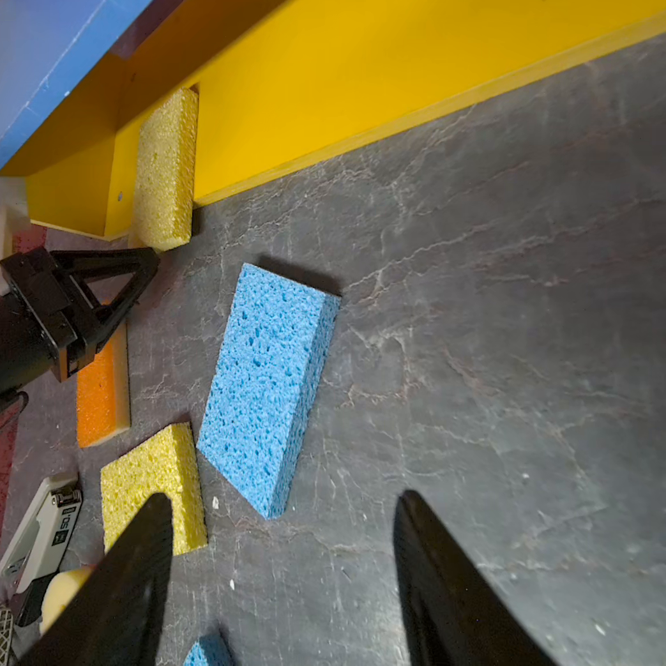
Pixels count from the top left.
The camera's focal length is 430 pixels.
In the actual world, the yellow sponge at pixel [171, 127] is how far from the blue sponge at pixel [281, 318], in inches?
~7.7 in
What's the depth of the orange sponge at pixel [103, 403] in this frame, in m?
~0.383 m
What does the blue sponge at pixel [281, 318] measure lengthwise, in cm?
~11.8 cm
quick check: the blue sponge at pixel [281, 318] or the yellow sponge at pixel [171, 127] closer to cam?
the blue sponge
